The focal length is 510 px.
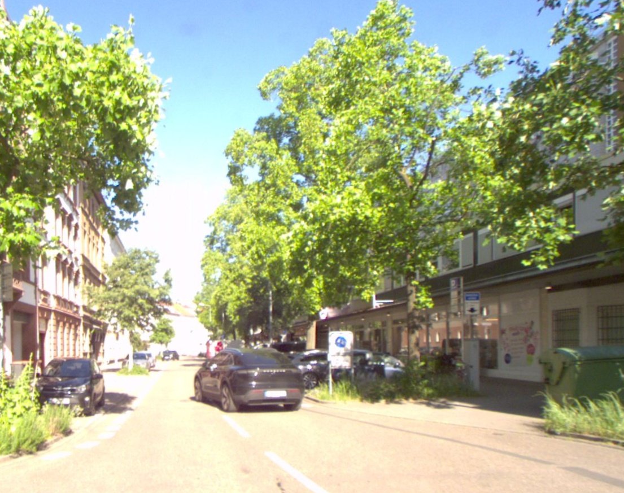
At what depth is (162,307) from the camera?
1274 inches

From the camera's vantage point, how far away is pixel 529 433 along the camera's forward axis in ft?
37.0

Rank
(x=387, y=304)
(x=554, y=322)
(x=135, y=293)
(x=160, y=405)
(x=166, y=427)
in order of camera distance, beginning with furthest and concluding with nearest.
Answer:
(x=387, y=304), (x=135, y=293), (x=554, y=322), (x=160, y=405), (x=166, y=427)

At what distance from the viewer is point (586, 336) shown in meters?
20.2

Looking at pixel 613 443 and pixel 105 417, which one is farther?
pixel 105 417

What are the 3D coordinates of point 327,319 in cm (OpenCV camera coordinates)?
(90, 564, 4148)

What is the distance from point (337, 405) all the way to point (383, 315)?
19861mm

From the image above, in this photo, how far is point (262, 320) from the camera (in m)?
43.3

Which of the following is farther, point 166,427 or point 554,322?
point 554,322

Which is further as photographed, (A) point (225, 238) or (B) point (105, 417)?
(A) point (225, 238)

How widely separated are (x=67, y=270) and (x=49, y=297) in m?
5.01

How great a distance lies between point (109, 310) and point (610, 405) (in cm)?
2543

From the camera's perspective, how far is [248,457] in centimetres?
770

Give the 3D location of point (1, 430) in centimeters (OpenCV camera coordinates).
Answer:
(-493, 283, 700)

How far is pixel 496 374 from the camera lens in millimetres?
24638

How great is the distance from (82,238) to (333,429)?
3288 cm

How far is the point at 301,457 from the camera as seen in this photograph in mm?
7919

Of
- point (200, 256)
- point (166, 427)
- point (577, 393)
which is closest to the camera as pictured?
point (166, 427)

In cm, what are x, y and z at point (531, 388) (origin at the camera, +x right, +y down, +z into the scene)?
(750, 522, 2085)

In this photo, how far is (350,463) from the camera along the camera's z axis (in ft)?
25.3

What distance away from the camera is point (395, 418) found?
1330 cm

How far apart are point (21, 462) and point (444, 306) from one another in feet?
81.8

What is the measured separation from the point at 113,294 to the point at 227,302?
2607cm
